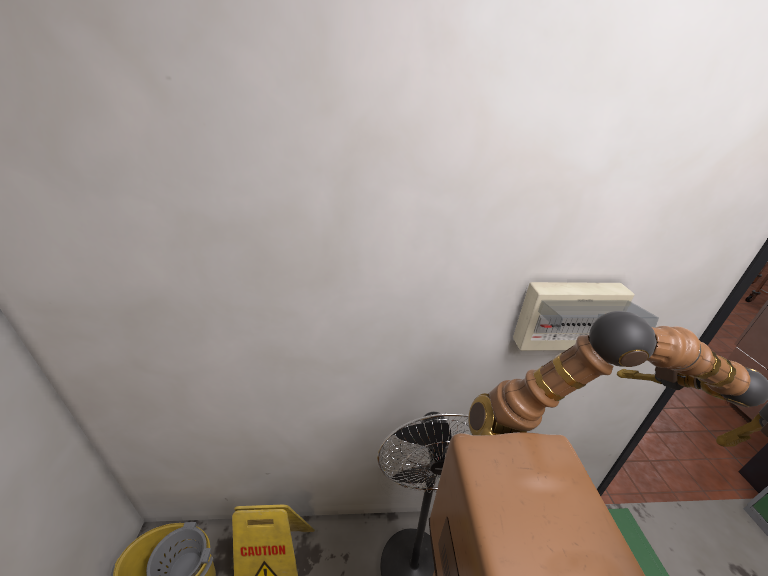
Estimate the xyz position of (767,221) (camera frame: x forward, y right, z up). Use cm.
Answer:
(106.4, 118.9, 20.6)

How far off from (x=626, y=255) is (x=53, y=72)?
5.252 feet

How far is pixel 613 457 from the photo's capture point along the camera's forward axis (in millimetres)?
1723

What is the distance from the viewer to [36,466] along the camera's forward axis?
1.21 metres

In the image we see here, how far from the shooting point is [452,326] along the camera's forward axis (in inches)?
47.98

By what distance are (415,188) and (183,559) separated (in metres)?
1.90

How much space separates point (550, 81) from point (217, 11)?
0.77 m

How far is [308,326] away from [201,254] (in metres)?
0.40

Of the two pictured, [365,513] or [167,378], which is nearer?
[167,378]

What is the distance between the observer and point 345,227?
1.00m

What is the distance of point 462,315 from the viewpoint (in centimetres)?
119.5

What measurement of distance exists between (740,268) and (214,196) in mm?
1683

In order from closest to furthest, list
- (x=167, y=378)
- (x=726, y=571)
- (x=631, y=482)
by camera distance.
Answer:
(x=167, y=378)
(x=726, y=571)
(x=631, y=482)

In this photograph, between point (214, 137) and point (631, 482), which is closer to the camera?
point (214, 137)

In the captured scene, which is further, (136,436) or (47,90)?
(136,436)

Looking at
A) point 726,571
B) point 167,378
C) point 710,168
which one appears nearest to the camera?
point 710,168

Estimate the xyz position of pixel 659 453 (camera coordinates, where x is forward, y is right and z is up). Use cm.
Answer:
(226.6, 182.0, -109.3)

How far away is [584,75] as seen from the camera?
0.83 metres

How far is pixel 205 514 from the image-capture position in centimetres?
180.3

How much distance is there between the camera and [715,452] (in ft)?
7.51

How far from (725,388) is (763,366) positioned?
267.8 cm

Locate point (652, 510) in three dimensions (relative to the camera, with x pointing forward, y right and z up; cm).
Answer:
(196.0, 153.4, -127.1)

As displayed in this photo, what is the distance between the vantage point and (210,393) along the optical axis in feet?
4.37
